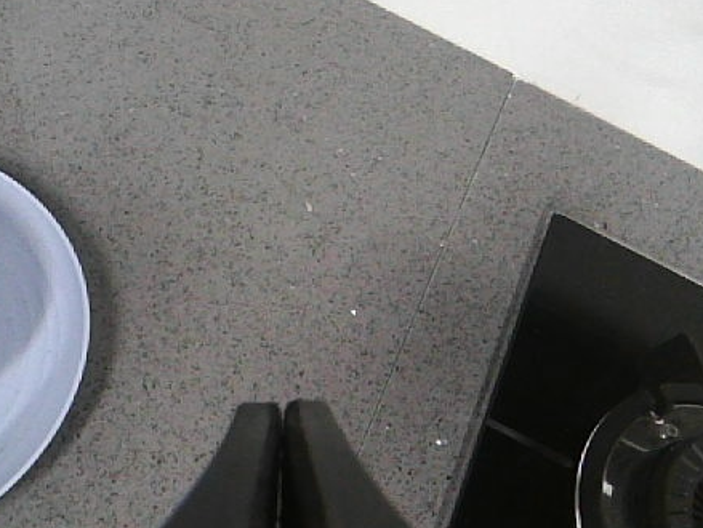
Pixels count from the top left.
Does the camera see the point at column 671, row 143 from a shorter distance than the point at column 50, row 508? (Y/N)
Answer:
N.
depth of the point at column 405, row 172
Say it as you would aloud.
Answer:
Fifty-four centimetres.
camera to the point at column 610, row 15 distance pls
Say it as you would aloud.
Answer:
Fifty-four centimetres.
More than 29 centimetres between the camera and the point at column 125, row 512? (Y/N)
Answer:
Y.
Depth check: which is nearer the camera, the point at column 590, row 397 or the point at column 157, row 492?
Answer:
The point at column 157, row 492.
